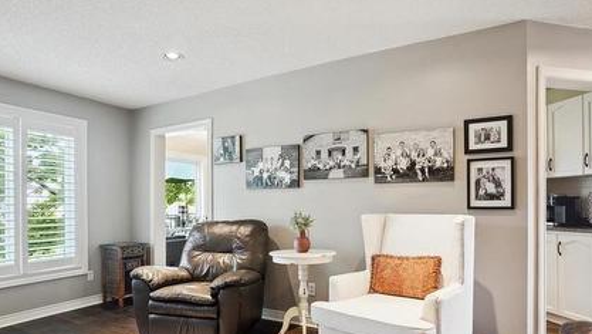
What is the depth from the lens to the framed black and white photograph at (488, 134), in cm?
262.9
